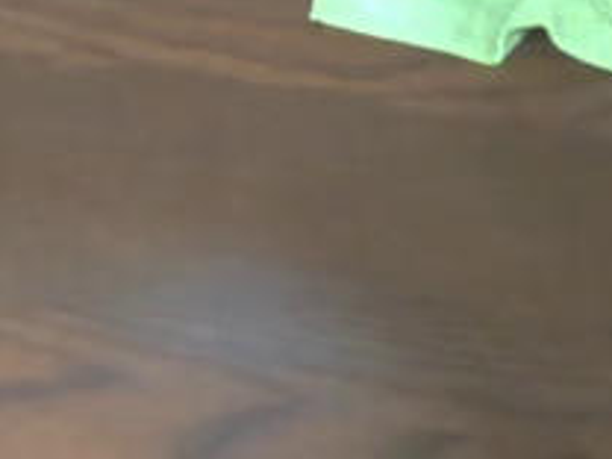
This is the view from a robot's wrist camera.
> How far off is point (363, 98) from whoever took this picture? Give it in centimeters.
Close to 53.7 cm.
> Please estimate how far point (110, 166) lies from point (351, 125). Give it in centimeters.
About 13.1 cm.
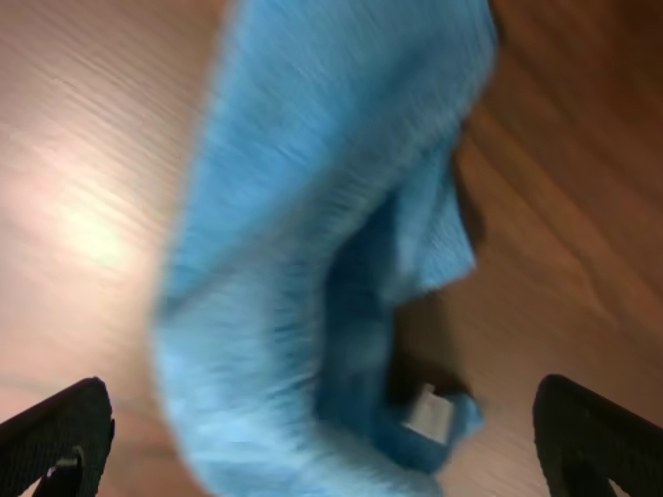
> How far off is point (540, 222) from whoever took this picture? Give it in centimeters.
Close to 19.7 cm.
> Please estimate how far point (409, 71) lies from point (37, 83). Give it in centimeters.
About 13.8 cm.
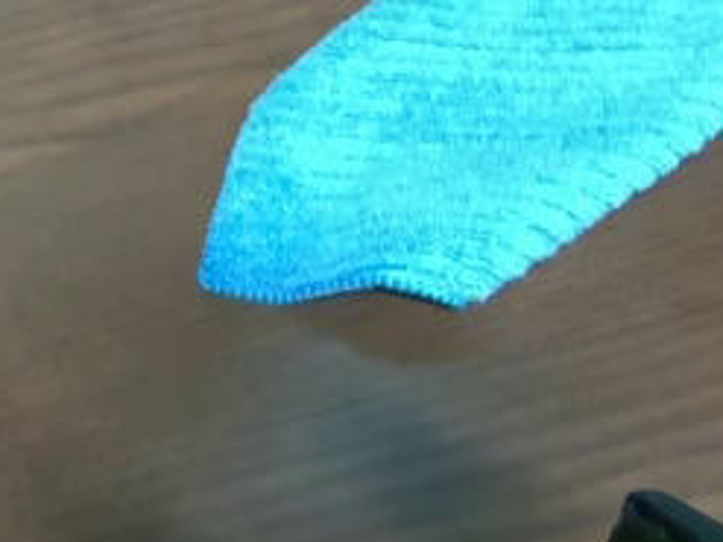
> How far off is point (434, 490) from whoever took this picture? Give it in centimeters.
Close to 23.4 cm.
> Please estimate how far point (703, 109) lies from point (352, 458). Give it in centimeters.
About 15.0 cm.
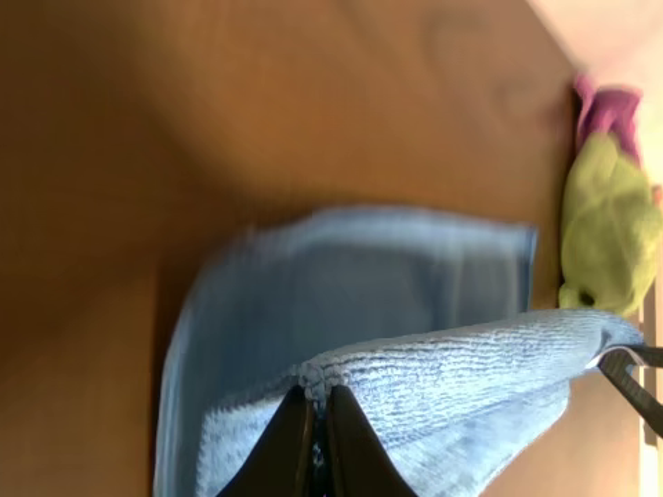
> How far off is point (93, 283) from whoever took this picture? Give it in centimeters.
Close to 11.3 cm.
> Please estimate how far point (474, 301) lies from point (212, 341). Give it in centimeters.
About 19.6 cm.
